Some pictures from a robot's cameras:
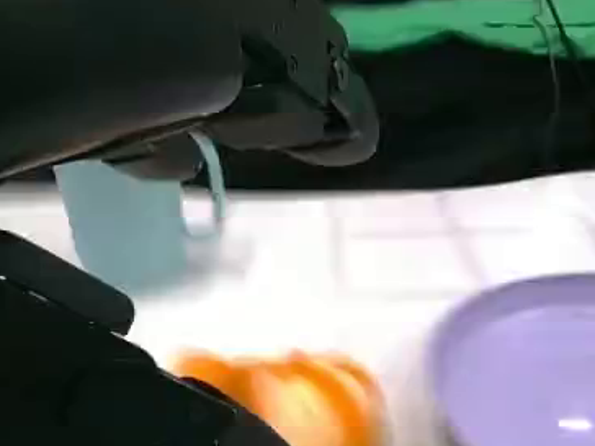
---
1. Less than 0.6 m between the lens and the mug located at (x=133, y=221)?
yes
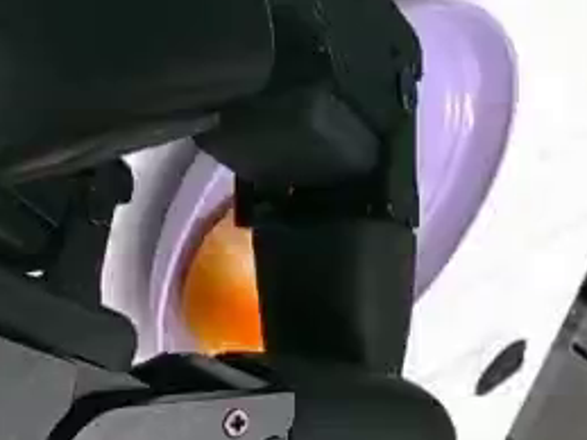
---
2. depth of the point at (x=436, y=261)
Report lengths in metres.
0.448
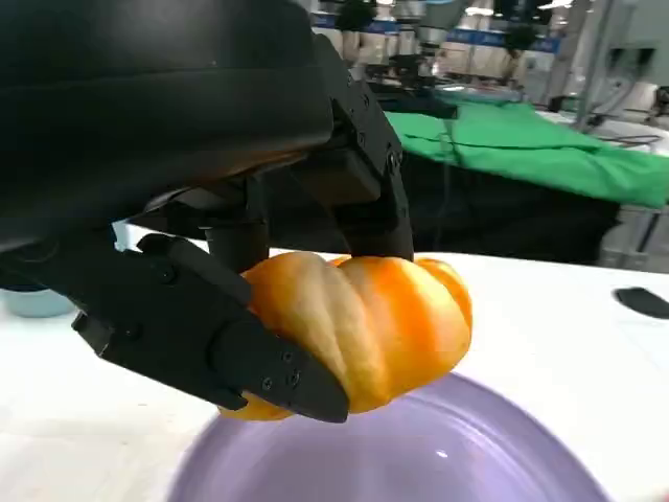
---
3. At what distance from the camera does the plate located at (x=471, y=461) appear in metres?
0.220
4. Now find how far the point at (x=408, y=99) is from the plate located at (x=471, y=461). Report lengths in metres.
0.877
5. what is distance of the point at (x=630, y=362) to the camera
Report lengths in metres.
0.323
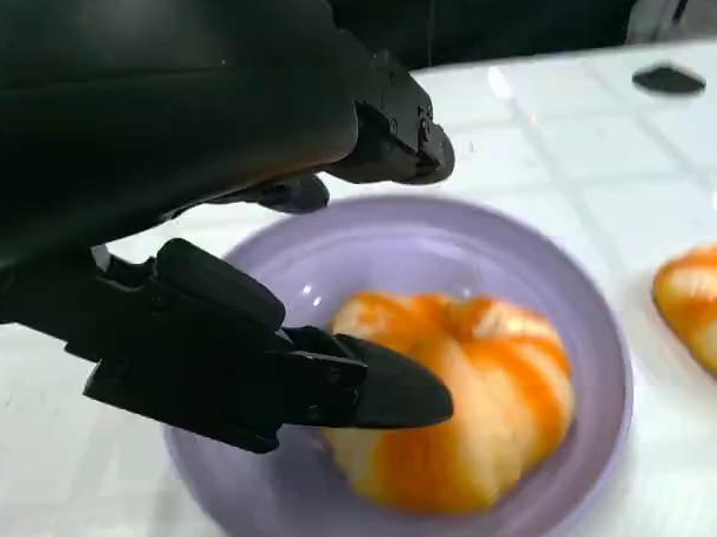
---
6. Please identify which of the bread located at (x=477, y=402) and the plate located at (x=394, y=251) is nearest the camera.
bread
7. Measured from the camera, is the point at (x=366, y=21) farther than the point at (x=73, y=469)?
yes
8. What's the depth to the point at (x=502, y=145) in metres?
0.348
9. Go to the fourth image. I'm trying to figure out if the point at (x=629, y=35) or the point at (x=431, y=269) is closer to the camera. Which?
point at (x=431, y=269)
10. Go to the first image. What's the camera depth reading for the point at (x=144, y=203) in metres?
0.387
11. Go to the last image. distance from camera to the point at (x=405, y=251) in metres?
0.261
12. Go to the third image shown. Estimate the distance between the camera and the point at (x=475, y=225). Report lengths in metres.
0.642
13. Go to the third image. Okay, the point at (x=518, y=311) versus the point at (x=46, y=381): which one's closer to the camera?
point at (x=46, y=381)
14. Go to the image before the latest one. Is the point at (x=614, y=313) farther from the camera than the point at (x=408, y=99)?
no
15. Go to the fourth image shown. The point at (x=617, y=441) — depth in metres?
0.159
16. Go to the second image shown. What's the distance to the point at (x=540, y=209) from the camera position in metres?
0.570
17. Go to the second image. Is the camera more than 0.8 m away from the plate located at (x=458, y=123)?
no
